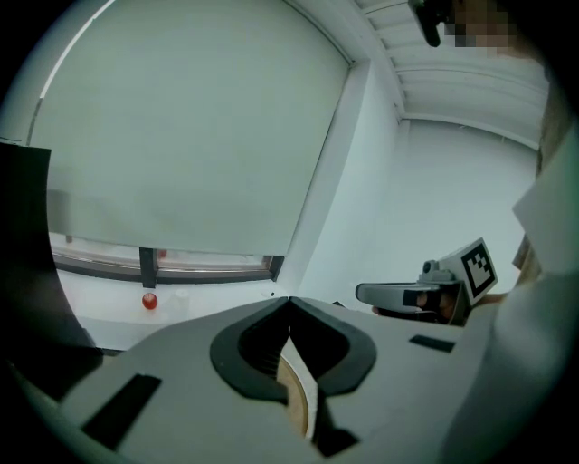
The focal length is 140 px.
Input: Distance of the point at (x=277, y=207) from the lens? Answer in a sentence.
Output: The point at (x=277, y=207) sits about 0.85 metres away.
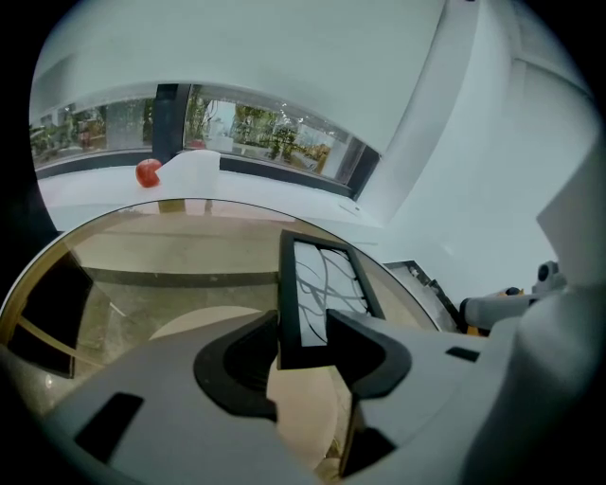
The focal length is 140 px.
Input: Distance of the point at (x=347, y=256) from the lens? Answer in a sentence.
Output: The point at (x=347, y=256) sits about 0.17 metres away.
